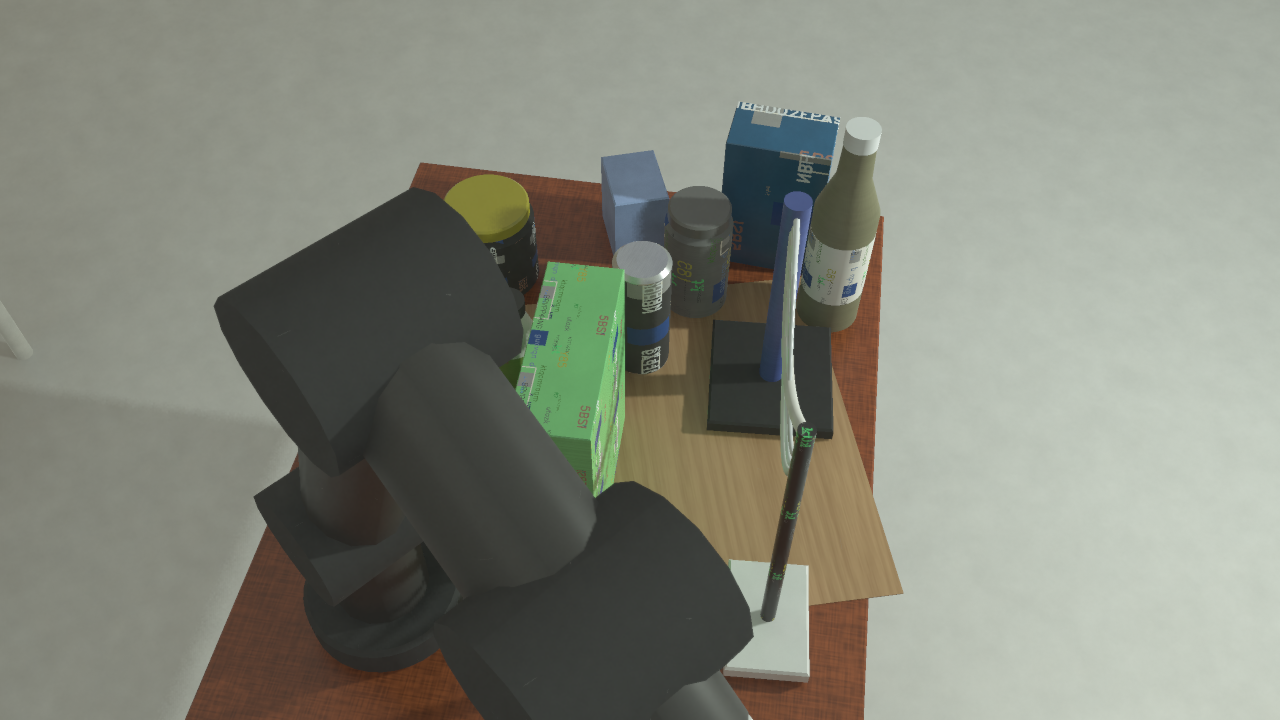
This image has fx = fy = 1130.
How far is the bottle @ (842, 233) from me, looking through this camera? Roughly is fine. roughly 1.01 m
How distant is the jar @ (698, 249) from the box @ (771, 171)? Roughly is fine. roughly 0.11 m
How far into the scene is the box @ (771, 171), counting from the camera? Roughly is fine. roughly 1.07 m
